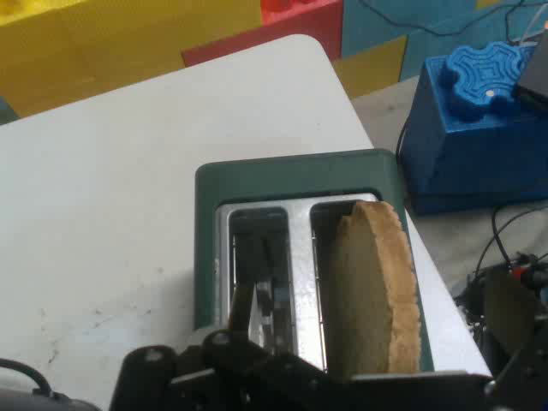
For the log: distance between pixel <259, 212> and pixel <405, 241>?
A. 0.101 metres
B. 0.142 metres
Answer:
A
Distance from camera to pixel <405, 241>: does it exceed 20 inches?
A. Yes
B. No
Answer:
B
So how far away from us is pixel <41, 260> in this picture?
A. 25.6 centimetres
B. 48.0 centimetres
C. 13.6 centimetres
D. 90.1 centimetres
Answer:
B
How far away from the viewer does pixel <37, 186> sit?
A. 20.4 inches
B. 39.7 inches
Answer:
A
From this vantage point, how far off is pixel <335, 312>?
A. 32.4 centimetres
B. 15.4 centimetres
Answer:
A
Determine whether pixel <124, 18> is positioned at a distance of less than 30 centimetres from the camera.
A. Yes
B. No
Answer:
B
